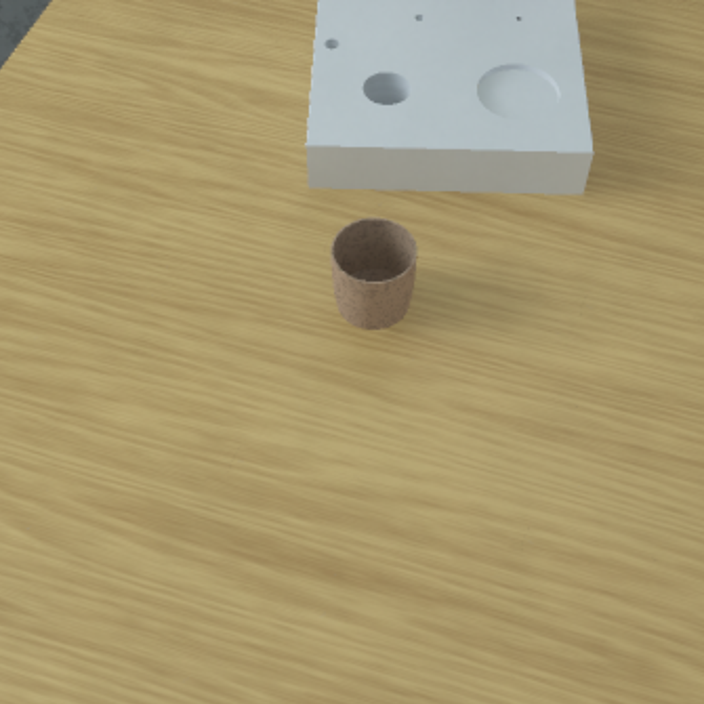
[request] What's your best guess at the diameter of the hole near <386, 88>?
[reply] around 3.2 cm
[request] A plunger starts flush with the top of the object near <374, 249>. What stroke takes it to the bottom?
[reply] around 4.2 cm
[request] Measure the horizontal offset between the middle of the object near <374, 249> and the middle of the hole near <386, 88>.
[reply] around 14.6 cm
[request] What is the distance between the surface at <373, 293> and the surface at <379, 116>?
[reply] around 14.3 cm
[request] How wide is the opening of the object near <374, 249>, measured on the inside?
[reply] around 4.6 cm
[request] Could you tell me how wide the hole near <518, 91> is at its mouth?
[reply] around 5.4 cm
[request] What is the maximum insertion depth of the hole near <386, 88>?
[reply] around 2.3 cm
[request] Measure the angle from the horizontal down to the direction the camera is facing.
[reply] around 55°
